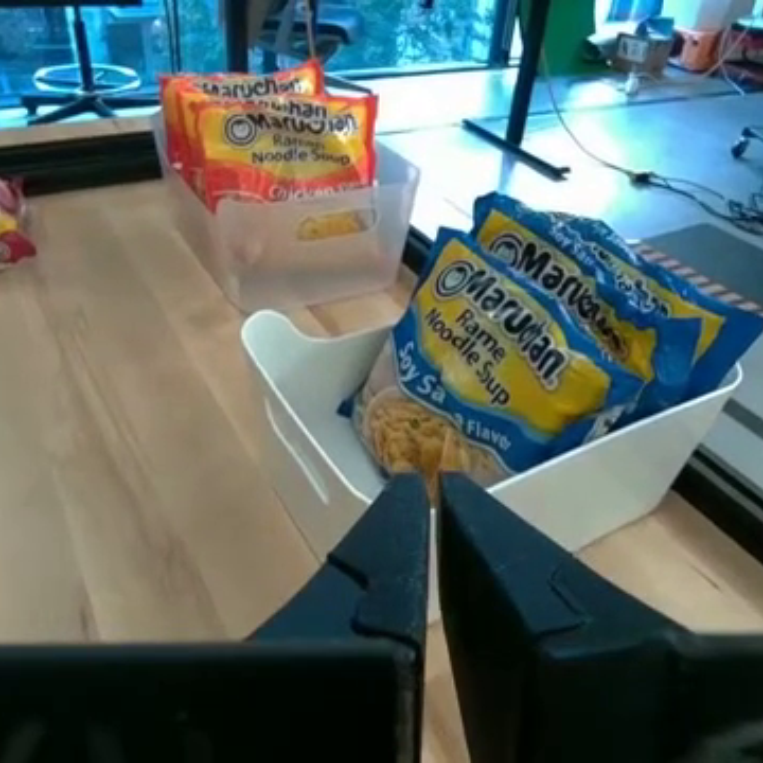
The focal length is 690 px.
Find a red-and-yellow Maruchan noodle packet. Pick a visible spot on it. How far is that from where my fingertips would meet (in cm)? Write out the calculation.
Where the fingertips would meet: pixel (438, 499), depth ≈ 10.9 cm
Red-and-yellow Maruchan noodle packet: pixel (289, 147), depth ≈ 45.5 cm
Forward = object depth − fingertip depth = 45.5 − 10.9 = 34.6 cm
Right of the fingertips ≈ -6.5 cm
Down from the fingertips ≈ -17.4 cm
Total distance = √(forward² + right² + down²) = √(34.6² + (-6.5)² + (-17.4)²) = 39.3 cm
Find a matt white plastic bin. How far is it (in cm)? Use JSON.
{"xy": [596, 488], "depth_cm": 28.2}
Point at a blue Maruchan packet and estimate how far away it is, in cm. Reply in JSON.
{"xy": [658, 293], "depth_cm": 29.4}
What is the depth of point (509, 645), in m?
0.068
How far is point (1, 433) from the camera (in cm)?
35.1
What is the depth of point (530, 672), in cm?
6.2
